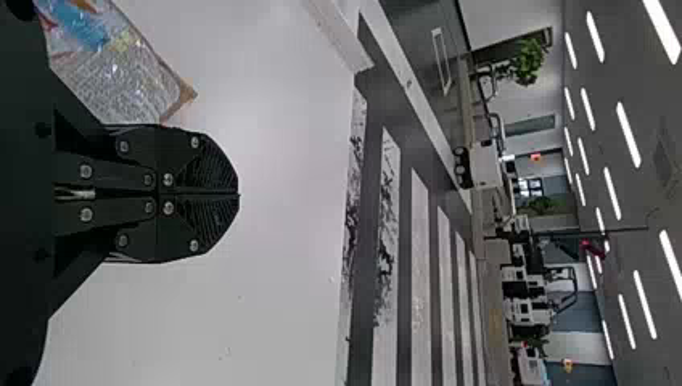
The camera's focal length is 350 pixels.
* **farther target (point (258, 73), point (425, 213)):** point (425, 213)
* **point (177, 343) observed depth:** 0.31 meters
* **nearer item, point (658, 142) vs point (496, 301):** point (658, 142)
